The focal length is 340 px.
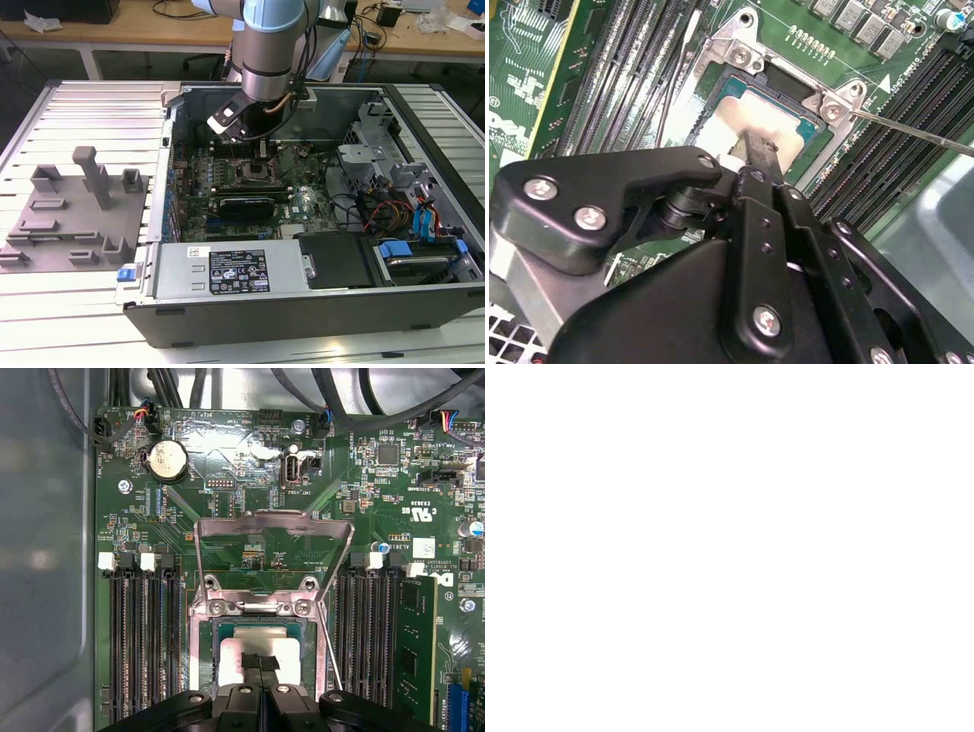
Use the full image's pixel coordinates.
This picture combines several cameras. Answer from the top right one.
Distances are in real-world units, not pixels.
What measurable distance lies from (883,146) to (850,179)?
2.2 centimetres

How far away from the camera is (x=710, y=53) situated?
0.143 metres

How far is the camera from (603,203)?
7.3cm

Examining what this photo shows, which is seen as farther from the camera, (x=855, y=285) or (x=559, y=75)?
(x=559, y=75)

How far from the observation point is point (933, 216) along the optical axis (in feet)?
0.550

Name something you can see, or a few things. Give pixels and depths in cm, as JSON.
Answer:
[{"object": "cpu", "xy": [759, 114], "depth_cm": 15.0}]

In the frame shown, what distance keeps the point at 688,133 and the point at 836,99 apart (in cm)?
6.8

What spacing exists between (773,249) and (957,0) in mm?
125

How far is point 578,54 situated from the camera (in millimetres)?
126

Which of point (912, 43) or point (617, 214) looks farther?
point (912, 43)

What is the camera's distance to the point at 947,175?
170mm

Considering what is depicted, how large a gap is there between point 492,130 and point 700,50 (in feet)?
0.360

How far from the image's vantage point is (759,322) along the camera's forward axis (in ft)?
0.201

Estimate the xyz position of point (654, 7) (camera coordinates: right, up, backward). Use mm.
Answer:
(-31, 69, -134)

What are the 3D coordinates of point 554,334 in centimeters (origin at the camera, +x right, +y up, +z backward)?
(-3.0, -2.6, -5.9)

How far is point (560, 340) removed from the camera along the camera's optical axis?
0.172 ft

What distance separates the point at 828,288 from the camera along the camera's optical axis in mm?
81

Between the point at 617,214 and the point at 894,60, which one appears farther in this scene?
the point at 894,60
